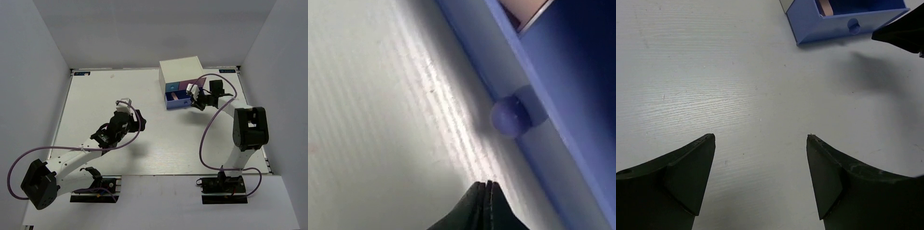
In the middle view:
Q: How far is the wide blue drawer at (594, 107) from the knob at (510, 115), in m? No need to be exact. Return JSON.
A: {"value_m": 0.07}
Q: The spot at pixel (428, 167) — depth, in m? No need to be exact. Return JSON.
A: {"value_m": 0.20}
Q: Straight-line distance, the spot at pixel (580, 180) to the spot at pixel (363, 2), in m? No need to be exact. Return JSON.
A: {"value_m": 0.14}
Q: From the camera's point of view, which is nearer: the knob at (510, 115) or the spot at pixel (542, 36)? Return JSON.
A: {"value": "knob at (510, 115)"}
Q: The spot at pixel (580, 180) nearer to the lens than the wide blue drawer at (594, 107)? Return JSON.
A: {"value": true}
